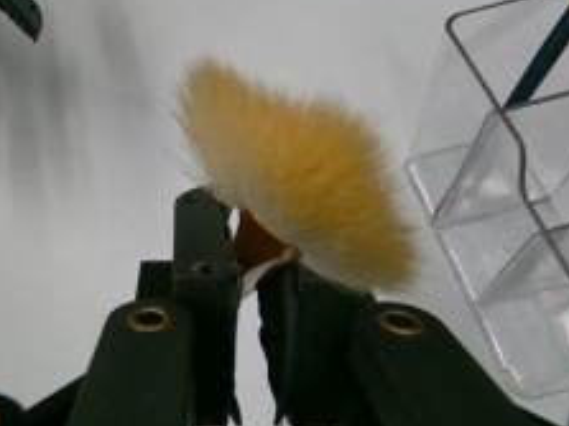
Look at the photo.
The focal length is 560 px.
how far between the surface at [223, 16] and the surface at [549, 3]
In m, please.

0.204 m

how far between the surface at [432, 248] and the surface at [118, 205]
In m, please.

0.167 m

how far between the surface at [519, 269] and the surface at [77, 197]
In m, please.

0.223 m

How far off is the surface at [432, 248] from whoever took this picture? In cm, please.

29.2 cm

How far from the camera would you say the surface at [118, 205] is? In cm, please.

30.5 cm

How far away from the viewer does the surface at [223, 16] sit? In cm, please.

36.8 cm

